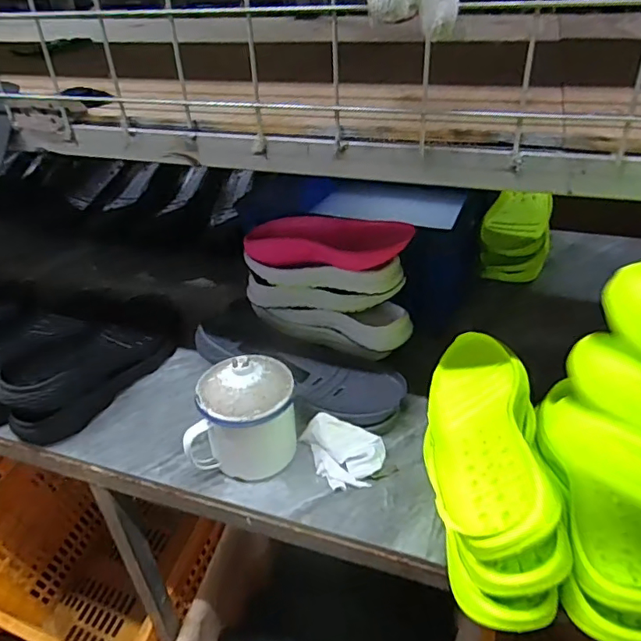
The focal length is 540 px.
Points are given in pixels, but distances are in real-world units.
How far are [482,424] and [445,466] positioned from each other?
2.77 inches

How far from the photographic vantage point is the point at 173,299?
91.5 cm

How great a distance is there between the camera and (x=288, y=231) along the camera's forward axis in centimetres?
75.5

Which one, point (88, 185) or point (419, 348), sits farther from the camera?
point (88, 185)

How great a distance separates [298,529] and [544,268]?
67.3cm

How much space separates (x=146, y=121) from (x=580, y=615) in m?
0.559

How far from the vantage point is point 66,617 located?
130.7 centimetres

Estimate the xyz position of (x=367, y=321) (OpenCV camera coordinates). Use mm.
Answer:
(63, 2, 717)

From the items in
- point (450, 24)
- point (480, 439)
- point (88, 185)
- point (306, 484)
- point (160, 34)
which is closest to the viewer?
point (450, 24)

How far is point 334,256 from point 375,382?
173mm

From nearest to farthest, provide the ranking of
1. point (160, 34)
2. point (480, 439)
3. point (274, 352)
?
point (480, 439) → point (274, 352) → point (160, 34)

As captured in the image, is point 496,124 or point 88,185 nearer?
point 496,124

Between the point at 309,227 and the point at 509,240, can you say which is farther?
the point at 509,240

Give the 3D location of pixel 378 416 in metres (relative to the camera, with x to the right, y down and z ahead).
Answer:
(0.068, 0.113, 0.630)

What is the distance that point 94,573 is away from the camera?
4.571ft

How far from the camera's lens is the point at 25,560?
1.225 metres

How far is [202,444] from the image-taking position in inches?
24.10

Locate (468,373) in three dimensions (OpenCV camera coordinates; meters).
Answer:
(0.166, 0.060, 0.602)

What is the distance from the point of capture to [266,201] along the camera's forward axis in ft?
2.759

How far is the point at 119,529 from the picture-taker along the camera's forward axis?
71.8 centimetres

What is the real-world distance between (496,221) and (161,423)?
661 millimetres

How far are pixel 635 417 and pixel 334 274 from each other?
42.2 cm

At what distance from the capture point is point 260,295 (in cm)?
76.1
